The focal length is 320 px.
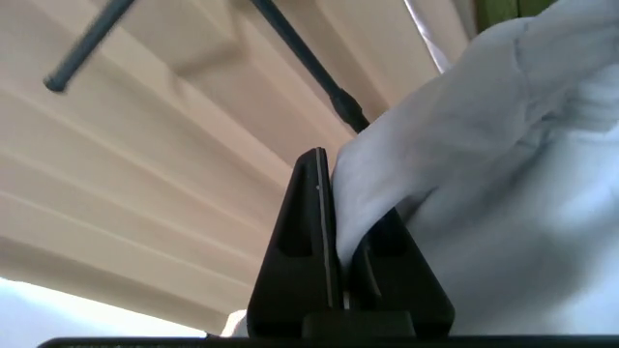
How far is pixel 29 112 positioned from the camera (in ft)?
2.202

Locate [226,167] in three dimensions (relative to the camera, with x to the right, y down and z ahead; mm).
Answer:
(-213, -16, 845)

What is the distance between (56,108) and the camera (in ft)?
2.193

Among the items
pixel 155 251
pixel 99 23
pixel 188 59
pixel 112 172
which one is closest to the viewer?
pixel 99 23

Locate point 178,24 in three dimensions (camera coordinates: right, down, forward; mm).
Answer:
(-237, -278, 578)

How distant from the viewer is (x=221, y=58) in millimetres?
633

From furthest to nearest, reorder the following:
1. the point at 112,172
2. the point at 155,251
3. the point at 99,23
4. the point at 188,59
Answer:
the point at 155,251 > the point at 112,172 > the point at 188,59 > the point at 99,23

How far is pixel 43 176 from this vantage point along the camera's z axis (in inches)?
31.59

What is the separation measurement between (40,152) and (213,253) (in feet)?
1.972

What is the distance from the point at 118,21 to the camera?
18.82 inches

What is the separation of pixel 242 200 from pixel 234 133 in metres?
0.251

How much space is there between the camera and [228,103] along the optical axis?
27.88 inches

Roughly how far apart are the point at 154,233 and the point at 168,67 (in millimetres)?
603

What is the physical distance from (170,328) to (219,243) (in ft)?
2.338

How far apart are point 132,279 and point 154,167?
548 millimetres

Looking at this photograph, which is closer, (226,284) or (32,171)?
(32,171)

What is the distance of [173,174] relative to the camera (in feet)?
2.756

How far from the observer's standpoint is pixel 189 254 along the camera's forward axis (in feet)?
3.686

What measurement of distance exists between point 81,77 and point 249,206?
529mm

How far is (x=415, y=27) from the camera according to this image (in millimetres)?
599

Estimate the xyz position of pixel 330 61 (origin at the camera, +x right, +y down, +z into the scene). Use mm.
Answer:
(51, -234, 651)

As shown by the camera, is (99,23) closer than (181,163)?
Yes

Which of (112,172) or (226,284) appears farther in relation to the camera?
(226,284)
